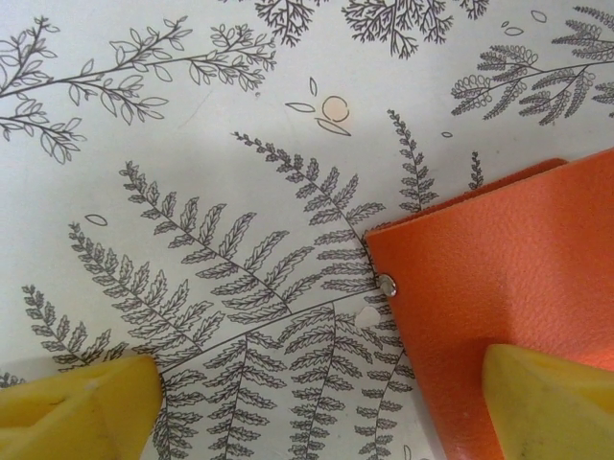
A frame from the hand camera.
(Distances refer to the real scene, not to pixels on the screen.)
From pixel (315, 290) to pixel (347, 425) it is 3.9 cm.
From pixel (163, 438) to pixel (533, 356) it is 9.1 cm.
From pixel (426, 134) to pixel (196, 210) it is 6.8 cm.
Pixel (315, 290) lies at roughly 10.1 cm from the camera.
